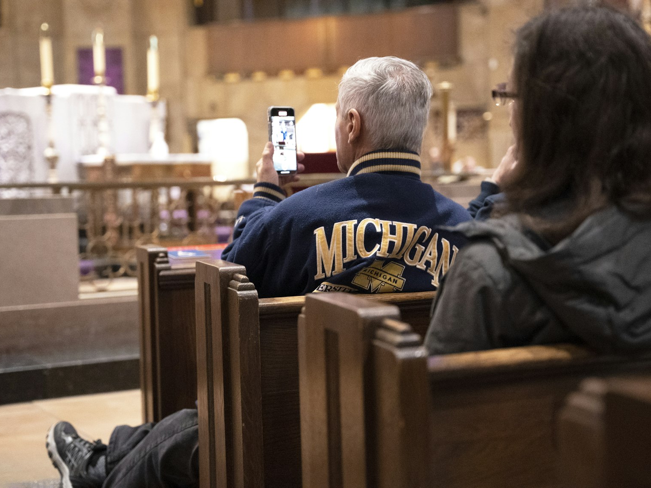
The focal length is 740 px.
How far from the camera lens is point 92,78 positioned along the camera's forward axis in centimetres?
1167

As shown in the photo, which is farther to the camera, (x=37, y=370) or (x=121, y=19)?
(x=121, y=19)

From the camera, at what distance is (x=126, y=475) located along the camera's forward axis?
86.1 inches

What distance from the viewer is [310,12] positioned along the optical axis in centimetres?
1275

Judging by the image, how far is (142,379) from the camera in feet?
9.35

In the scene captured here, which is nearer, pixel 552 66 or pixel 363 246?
pixel 552 66

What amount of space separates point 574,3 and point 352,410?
2.42ft

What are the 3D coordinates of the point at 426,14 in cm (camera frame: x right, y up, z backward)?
(159, 364, -1175)

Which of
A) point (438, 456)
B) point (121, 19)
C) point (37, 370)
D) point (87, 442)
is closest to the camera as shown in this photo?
point (438, 456)

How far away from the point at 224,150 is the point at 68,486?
1110cm

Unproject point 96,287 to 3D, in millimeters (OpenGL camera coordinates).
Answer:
(-1454, -279, -4694)

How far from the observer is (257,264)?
6.04 feet

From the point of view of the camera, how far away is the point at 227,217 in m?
7.29

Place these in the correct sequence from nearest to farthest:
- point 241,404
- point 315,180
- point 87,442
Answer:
1. point 241,404
2. point 87,442
3. point 315,180

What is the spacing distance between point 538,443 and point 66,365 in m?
3.49

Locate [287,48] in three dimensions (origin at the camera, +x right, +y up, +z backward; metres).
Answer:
(-0.63, 3.25, -12.31)

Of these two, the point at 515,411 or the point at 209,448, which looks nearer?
the point at 515,411

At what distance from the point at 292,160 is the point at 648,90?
130cm

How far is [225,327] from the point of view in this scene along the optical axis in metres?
1.71

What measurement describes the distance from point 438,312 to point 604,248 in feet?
0.83

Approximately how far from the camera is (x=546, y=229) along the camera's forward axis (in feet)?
3.51

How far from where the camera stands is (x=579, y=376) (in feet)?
3.42

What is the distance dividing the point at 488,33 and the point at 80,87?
20.6 ft
